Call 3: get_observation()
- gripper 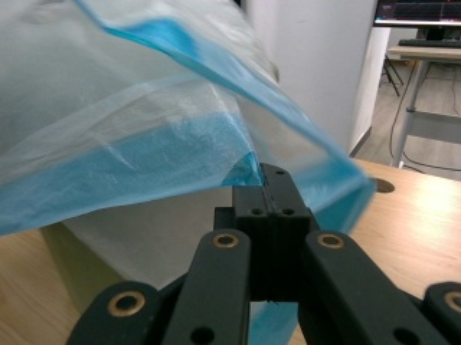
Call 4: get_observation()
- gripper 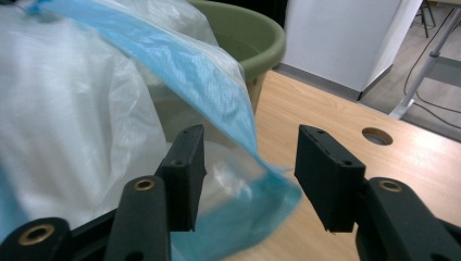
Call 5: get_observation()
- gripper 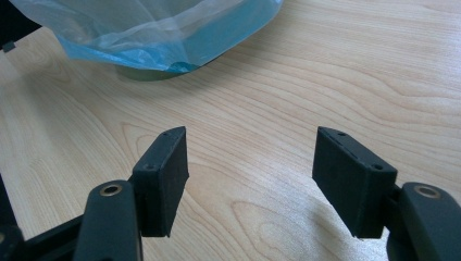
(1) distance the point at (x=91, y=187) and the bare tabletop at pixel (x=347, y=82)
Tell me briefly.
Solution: The distance is about 20cm.
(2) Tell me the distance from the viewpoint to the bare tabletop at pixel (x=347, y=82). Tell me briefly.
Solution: About 17cm.
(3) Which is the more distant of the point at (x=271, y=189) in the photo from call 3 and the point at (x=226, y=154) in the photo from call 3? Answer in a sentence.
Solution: The point at (x=226, y=154) in the photo from call 3 is more distant.
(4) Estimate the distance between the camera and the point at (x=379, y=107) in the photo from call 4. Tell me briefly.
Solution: It's about 165cm away.
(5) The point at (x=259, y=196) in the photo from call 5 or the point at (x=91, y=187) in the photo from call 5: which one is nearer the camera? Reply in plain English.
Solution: Should be the point at (x=259, y=196) in the photo from call 5.
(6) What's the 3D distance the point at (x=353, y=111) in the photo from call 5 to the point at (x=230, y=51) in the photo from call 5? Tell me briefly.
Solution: That's roughly 13cm.
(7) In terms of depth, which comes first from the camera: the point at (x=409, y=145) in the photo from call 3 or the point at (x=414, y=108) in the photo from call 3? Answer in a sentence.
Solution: The point at (x=414, y=108) in the photo from call 3 is nearer.
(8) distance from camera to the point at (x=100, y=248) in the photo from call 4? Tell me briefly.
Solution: Roughly 6cm from the viewpoint.
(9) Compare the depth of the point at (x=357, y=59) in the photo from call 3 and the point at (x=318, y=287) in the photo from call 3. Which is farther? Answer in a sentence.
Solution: The farther one is the point at (x=357, y=59) in the photo from call 3.
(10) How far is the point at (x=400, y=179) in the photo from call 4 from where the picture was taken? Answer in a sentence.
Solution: The camera is 33cm from the point at (x=400, y=179) in the photo from call 4.
